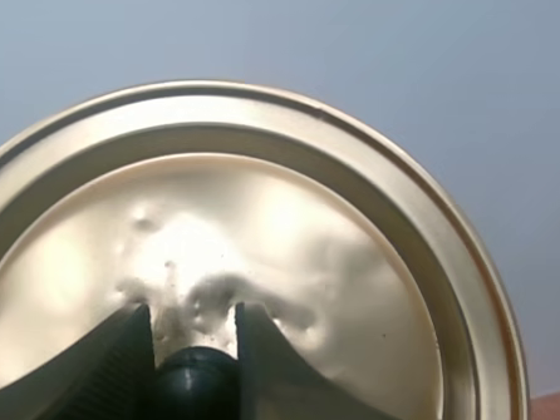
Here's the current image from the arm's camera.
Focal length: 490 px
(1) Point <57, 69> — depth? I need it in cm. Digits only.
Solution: 32.8
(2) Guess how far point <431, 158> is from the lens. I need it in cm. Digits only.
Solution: 38.0
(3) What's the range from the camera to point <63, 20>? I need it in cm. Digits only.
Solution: 31.5
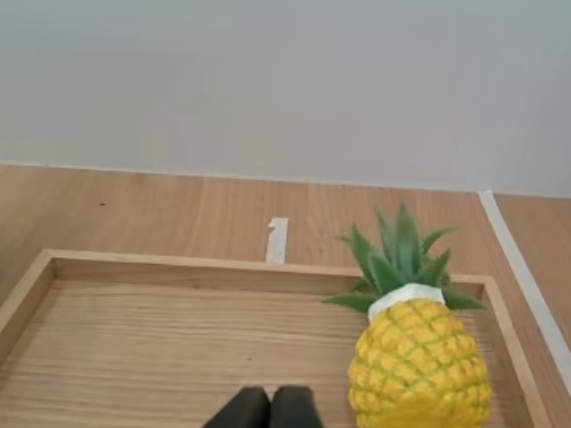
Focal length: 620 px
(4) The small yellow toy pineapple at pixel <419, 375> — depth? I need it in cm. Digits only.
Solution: 22.4
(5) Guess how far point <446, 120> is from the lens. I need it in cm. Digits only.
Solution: 46.4
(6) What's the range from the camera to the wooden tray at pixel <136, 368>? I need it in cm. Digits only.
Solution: 30.0
